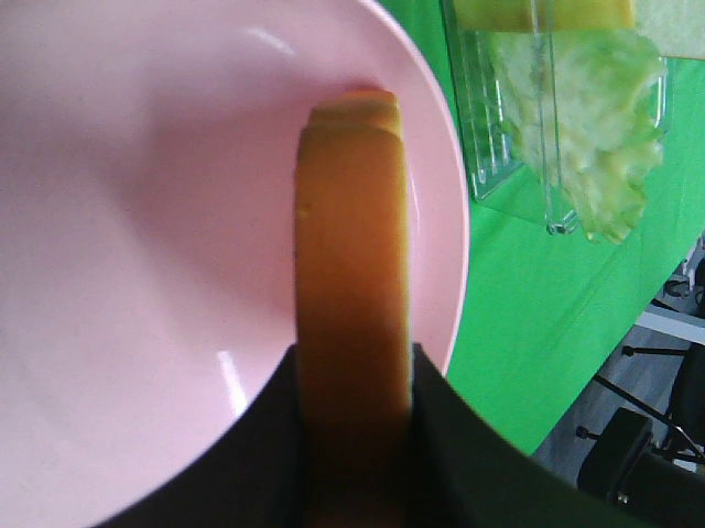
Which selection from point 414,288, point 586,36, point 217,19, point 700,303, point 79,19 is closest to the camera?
point 79,19

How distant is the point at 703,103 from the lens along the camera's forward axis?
1.673ft

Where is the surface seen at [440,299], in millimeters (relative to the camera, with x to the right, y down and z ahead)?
(39, 26, 235)

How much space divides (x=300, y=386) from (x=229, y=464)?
0.054ft

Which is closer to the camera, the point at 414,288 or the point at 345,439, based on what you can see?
the point at 345,439

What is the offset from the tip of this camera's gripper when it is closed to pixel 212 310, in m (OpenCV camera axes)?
(-0.045, -0.009, 0.056)

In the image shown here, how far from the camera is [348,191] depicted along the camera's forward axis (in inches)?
3.33

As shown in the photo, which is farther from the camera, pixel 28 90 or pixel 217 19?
pixel 217 19

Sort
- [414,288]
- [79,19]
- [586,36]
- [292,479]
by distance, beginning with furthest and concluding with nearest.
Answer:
[414,288]
[586,36]
[79,19]
[292,479]

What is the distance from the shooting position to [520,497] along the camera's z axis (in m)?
0.064

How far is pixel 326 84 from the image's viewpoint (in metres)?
0.180

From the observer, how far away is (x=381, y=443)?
8.5 cm

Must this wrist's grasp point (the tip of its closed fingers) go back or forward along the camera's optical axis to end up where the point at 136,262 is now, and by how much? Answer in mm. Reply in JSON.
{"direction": "forward", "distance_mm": 34}

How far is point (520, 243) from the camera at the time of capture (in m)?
0.324

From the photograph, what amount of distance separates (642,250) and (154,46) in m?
0.465

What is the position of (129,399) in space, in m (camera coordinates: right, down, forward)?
(-0.066, 0.048, 0.163)

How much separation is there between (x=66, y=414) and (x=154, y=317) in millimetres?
34

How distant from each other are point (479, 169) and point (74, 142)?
0.191m

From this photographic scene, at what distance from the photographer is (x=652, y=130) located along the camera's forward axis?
0.182 meters

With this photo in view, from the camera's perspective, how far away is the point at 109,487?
0.542ft

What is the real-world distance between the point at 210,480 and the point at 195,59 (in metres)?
0.115

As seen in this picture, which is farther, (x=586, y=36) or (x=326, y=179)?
(x=586, y=36)

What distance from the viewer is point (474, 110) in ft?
0.834

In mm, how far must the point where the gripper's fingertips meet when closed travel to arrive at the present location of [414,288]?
118

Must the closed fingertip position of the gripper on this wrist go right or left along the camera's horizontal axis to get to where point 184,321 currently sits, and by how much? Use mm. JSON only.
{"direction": "left", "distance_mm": 52}

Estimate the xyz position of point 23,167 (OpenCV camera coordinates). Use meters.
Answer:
(-0.076, -0.017, 0.128)

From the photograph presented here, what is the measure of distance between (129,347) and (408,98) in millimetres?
122
